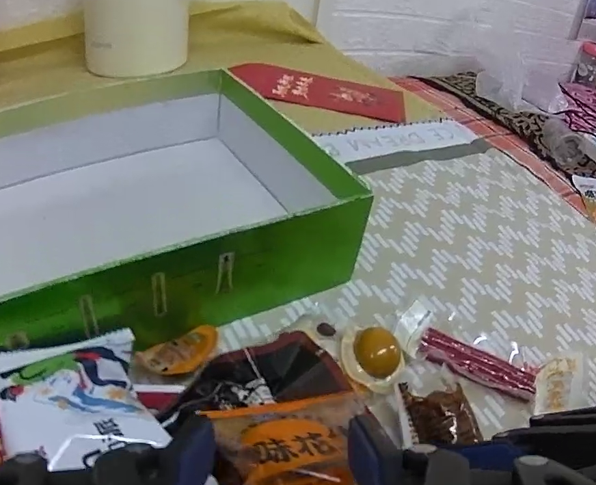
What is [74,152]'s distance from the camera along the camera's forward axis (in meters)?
0.38

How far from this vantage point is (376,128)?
51.6 cm

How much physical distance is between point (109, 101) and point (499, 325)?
334 millimetres

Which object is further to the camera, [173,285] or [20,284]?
[20,284]

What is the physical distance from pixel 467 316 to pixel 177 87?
28.7cm

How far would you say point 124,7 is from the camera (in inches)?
20.28

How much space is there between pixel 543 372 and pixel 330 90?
40.9cm

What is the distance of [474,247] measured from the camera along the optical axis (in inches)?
15.06

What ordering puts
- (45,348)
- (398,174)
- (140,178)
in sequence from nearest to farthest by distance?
(45,348) < (140,178) < (398,174)

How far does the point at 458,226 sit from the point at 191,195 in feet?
0.70

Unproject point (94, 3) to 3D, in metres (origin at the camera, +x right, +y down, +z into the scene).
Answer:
(-0.234, -0.286, 0.518)

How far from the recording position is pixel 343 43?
2.779ft

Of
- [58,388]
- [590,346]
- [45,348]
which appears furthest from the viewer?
[590,346]

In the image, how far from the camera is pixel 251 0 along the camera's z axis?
71.0cm

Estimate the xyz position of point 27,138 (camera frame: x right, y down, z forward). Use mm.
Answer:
(-208, -86, 351)

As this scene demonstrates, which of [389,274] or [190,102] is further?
[190,102]

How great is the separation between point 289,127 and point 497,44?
731 mm

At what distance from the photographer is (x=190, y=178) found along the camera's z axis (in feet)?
1.30

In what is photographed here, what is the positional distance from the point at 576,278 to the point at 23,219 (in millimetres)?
435

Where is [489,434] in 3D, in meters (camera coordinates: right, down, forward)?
(0.106, 0.103, 0.252)

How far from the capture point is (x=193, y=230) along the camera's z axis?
0.35 m

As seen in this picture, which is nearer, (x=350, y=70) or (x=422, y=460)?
(x=422, y=460)

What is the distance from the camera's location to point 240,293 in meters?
0.28
